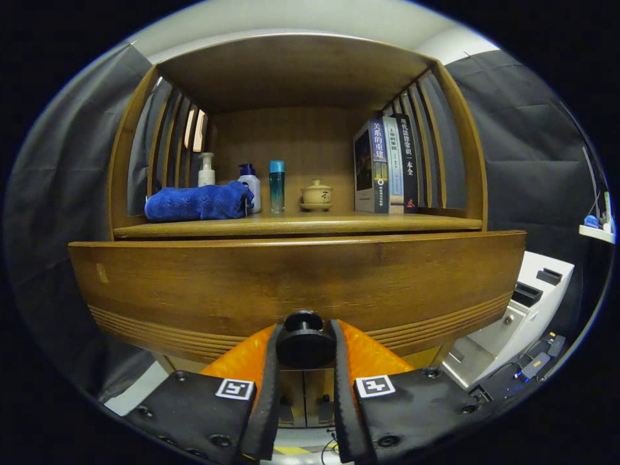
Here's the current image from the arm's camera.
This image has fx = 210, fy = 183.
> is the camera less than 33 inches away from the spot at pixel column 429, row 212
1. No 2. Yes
2.
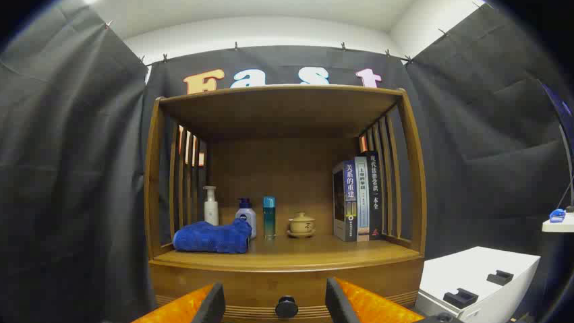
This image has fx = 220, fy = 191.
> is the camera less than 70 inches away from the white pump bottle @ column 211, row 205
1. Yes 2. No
1.
